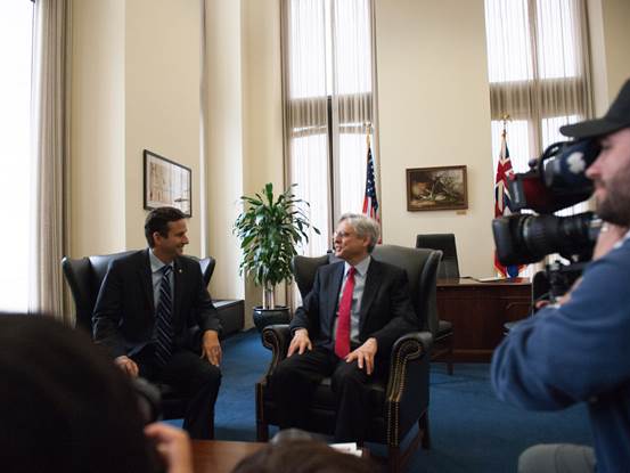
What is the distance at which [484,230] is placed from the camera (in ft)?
21.2

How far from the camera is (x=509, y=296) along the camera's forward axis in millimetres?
4265

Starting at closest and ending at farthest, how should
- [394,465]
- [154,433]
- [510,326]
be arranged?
[154,433] < [510,326] < [394,465]

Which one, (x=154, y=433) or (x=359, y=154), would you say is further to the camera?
(x=359, y=154)

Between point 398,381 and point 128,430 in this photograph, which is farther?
point 398,381

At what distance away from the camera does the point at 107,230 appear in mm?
4223

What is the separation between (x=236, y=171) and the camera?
250 inches

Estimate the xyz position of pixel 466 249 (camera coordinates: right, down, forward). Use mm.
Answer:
(1961, 162, 6494)

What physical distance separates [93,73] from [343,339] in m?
3.34

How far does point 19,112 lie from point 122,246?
1.30m

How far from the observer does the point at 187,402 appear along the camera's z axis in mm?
2342

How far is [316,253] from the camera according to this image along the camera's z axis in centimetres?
685

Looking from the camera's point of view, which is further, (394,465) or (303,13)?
(303,13)

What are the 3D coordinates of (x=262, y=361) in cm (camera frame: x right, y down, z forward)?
(-49, 117, 461)

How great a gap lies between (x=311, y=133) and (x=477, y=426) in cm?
503

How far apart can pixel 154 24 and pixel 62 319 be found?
5183mm

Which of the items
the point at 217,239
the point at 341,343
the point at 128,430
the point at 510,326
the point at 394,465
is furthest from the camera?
the point at 217,239

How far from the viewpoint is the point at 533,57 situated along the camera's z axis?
680 cm

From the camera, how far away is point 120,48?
426cm

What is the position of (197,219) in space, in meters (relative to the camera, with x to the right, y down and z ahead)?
(-1.37, -0.20, 5.73)

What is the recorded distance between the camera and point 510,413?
10.1 ft

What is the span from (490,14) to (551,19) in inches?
31.7

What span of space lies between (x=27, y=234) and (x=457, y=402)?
339 centimetres
